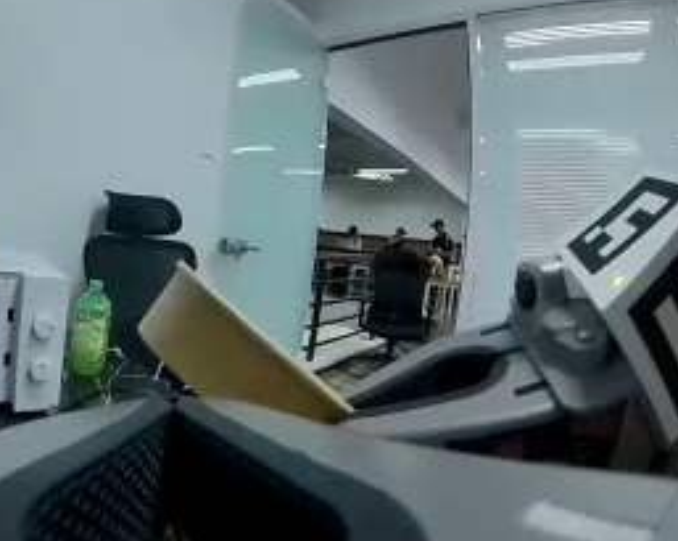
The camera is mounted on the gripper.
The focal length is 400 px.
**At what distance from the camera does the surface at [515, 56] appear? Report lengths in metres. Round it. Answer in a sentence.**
The z-distance from the camera to the surface at [515, 56] is 2.0 metres.

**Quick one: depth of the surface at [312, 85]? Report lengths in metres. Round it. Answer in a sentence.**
From where the picture was taken, the surface at [312, 85] is about 2.3 metres away.

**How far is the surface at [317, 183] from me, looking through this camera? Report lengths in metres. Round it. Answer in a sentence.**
Measured from the camera, the surface at [317, 183] is 2.4 metres away.

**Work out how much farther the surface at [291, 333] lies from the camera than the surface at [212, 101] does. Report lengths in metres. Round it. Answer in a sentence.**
Along the depth axis, the surface at [291, 333] lies beyond the surface at [212, 101] by 0.7 metres.

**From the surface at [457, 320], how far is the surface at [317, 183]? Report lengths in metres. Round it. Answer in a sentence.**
A string stretched from the surface at [457, 320] to the surface at [317, 183] would measure 1.1 metres.

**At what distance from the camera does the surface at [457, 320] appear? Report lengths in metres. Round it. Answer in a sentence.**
The camera sees the surface at [457, 320] at a depth of 2.2 metres.

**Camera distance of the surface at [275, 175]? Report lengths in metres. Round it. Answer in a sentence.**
The surface at [275, 175] has a depth from the camera of 2.1 metres.

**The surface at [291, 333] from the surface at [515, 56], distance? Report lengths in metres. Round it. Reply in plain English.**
Straight-line distance, the surface at [291, 333] to the surface at [515, 56]: 2.0 metres.

